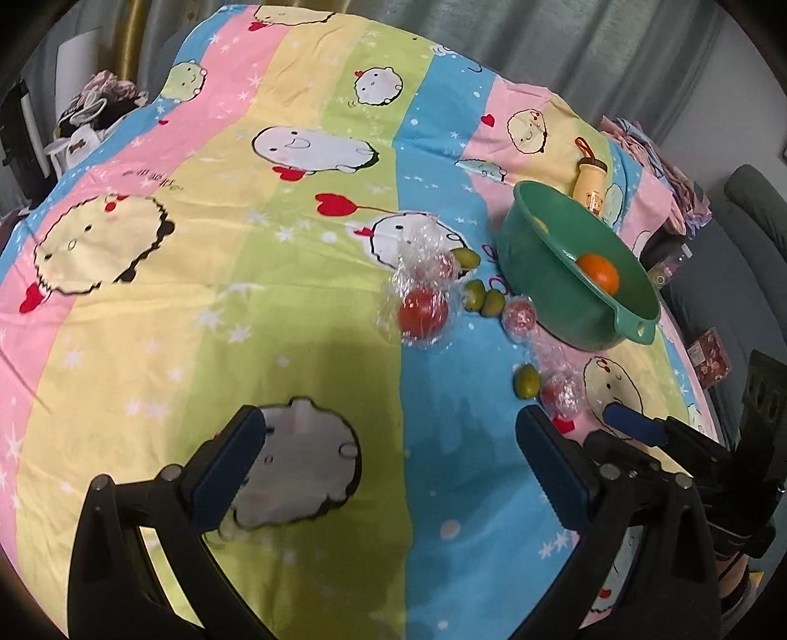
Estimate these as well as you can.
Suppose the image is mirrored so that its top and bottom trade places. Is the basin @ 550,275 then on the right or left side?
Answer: Right
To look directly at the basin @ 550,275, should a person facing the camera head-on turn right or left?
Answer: Left
